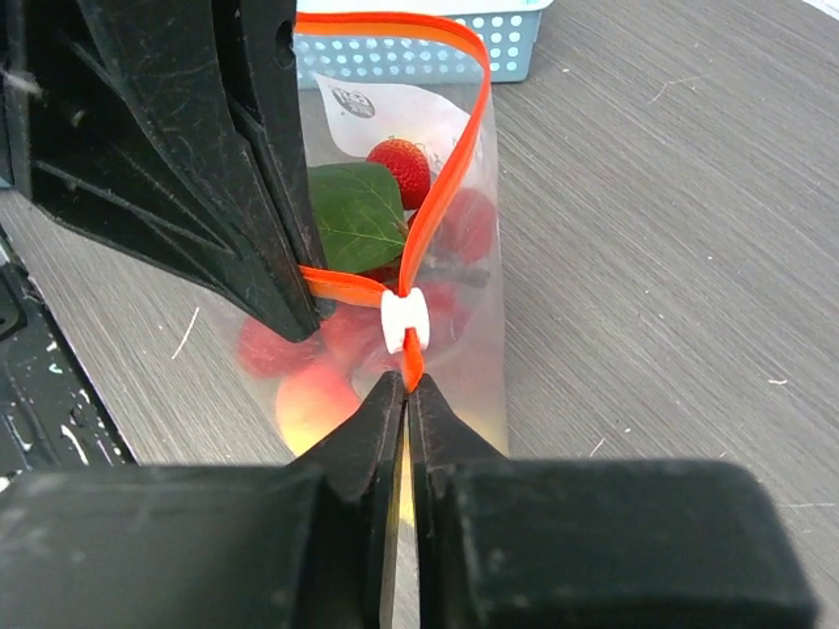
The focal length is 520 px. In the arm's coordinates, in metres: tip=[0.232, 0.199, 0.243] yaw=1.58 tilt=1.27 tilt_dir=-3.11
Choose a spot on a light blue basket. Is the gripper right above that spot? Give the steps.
Light blue basket: pixel (511, 68)
Spot straight below the gripper: (404, 382)
Offset right in the image ≈ 0.074 m
Offset up in the image ≈ 0.338 m
Image right, in the arm's axes = (cos(yaw), sin(yaw)) = (cos(1.58), sin(1.58)) = (-0.009, 1.000)
Image up, in the arm's axes = (-sin(yaw), cos(yaw)) = (-1.000, -0.009)
Move = offset right · image right + offset up · image up = 0.074 · (-0.009, 1.000) + 0.338 · (-1.000, -0.009) = (-0.339, 0.071) m
New position = tip + move = (0.232, 0.199) + (-0.339, 0.071) = (-0.107, 0.270) m
Distance to move = √((-0.339)² + 0.071²) = 0.346 m
Lined up (within 0.02 m)? 0.346 ≥ 0.02, so no
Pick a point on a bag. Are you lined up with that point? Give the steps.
Bag: pixel (395, 199)
Spot straight below the gripper: (404, 382)
Offset right in the image ≈ -0.007 m
Offset up in the image ≈ 0.088 m
Image right, in the arm's axes = (cos(yaw), sin(yaw)) = (cos(1.58), sin(1.58)) = (-0.009, 1.000)
Image up, in the arm's axes = (-sin(yaw), cos(yaw)) = (-1.000, -0.009)
Move = offset right · image right + offset up · image up = -0.007 · (-0.009, 1.000) + 0.088 · (-1.000, -0.009) = (-0.088, -0.008) m
New position = tip + move = (0.232, 0.199) + (-0.088, -0.008) = (0.144, 0.191) m
Distance to move = √((-0.088)² + (-0.008)²) = 0.088 m
Lined up (within 0.02 m)? 0.088 ≥ 0.02, so no
